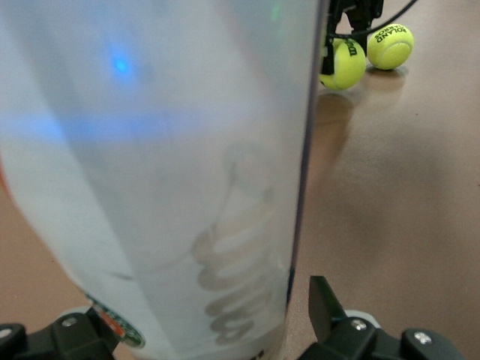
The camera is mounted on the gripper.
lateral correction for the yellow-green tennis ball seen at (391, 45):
Right.
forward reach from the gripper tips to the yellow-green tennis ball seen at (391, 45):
29.2 cm.
